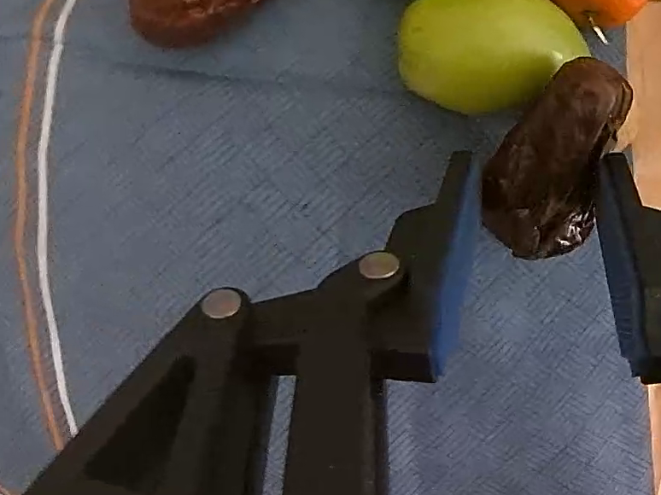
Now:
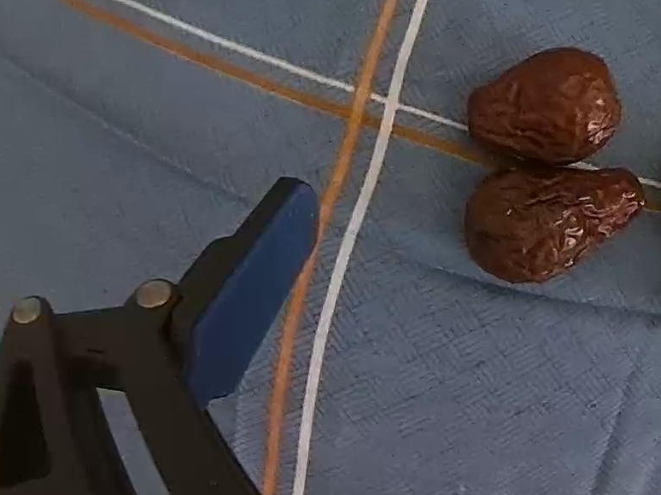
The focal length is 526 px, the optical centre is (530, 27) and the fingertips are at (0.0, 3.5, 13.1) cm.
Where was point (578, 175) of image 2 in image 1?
out of view
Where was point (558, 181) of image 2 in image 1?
out of view
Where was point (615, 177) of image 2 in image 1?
out of view
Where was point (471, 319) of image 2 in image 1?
[157, 108]
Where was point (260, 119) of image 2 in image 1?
out of view
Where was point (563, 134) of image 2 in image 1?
out of view
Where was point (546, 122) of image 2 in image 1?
out of view
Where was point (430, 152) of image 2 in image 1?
out of view
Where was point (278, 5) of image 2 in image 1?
out of view
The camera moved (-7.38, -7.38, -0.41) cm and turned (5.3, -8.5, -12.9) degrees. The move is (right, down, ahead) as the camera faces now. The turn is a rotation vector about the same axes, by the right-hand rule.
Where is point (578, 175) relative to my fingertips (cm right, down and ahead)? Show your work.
Same point in image 1: out of view, so can't triangulate
Depth ≈ 14.3 cm
Right of the camera ≈ 1.3 cm
Down from the camera ≈ 4.2 cm
From the fingertips = (right, down, depth) − fingertips = (1.3, 4.2, 14.3) − (0.0, 3.5, 13.1) = (1.3, 0.7, 1.2) cm
Between the fingers? maybe
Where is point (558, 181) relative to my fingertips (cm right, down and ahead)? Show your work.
Same point in image 1: out of view, so can't triangulate
Depth ≈ 13.9 cm
Right of the camera = (x − centre x) × depth / focal length = (558 − 530) × 13.9 / 526 = 0.7 cm
Down from the camera = (y − centre y) × depth / focal length = (181 − 27) × 13.9 / 526 = 4.1 cm
From the fingertips = (right, down, depth) − fingertips = (0.7, 4.1, 13.9) − (0.0, 3.5, 13.1) = (0.7, 0.6, 0.8) cm
Between the fingers? maybe
